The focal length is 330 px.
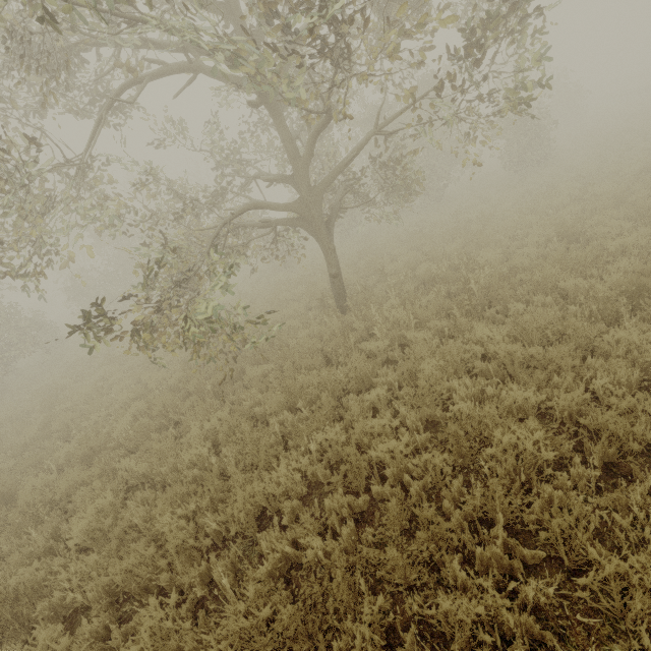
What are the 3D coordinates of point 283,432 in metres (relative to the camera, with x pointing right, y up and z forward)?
(-0.75, -1.92, 5.81)

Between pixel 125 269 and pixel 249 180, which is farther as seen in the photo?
pixel 125 269

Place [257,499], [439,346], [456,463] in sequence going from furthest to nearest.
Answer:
[439,346] > [257,499] > [456,463]

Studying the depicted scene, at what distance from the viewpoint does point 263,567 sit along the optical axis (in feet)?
12.0

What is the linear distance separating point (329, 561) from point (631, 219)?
10510 mm

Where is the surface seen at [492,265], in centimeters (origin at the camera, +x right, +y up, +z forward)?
(410, 146, 798)

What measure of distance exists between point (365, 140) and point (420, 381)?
5.78 meters

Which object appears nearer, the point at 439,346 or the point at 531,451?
the point at 531,451

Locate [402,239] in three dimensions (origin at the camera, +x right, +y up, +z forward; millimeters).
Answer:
(3511, 3930, 14883)

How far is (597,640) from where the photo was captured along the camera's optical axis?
8.26 feet

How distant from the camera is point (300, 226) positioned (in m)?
8.66

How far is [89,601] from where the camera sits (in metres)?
4.16

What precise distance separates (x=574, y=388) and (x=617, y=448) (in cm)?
81

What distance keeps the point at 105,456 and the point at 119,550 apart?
3.00 metres

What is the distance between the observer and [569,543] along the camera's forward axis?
3.11m

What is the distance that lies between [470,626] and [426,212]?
58.4 feet

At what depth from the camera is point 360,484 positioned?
4.11 metres

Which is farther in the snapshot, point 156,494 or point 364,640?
point 156,494

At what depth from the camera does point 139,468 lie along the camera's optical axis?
19.4ft

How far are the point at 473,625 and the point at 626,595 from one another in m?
1.29

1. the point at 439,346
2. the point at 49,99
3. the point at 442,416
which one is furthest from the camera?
the point at 49,99

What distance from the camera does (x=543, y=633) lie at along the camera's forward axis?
2504 millimetres

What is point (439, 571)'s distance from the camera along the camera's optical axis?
3.28m
